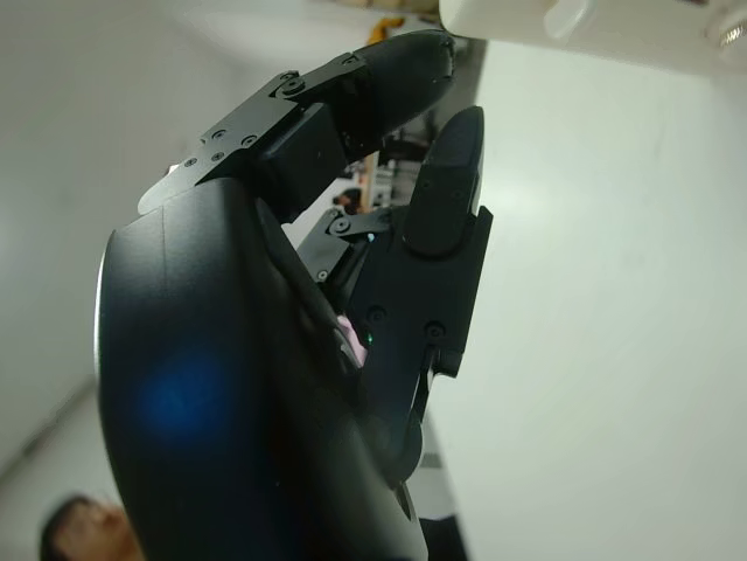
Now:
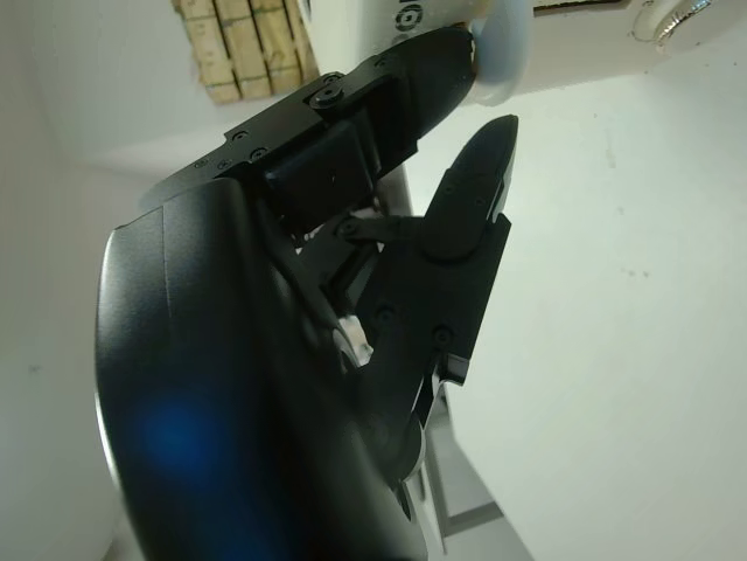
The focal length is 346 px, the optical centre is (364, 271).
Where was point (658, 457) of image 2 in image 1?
[590, 419]
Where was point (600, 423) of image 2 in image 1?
[553, 385]
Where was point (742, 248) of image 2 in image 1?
[728, 252]
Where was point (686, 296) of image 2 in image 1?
[668, 286]
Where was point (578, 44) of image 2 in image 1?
[658, 25]
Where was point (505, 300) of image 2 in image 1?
[517, 267]
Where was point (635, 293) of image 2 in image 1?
[628, 277]
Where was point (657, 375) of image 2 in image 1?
[617, 350]
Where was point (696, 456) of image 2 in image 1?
[620, 422]
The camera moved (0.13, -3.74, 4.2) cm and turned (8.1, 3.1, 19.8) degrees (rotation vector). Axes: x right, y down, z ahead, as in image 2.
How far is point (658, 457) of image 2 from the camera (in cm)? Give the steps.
In image 1: (590, 419)
Lens distortion: small
With the camera's turn undone = (590, 419) rotated by (-8.1, -3.1, -19.8) degrees = (621, 386)
Parallax in y = 386 - 457 = -71 px
Pixels from centre = 386 - 271 = 115 px
Depth = (focal length · move down - pixels from centre · move ahead) / parallax = (346 · (-3.74) - 115 · 4.2) / (-71) = (-1294.04 - 483) / (-71) = -1777.04 / (-71) = 25.0 cm
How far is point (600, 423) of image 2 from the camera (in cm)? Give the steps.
In image 1: (553, 385)
Lens distortion: small
With the camera's turn undone = (553, 385) rotated by (-8.1, -3.1, -19.8) degrees = (573, 366)
Parallax in y = 366 - 423 = -57 px
Pixels from centre = 366 - 271 = 95 px
Depth = (focal length · move down - pixels from centre · move ahead) / parallax = (346 · (-3.74) - 95 · 4.2) / (-57) = (-1294.04 - 399) / (-57) = -1693.04 / (-57) = 29.7 cm
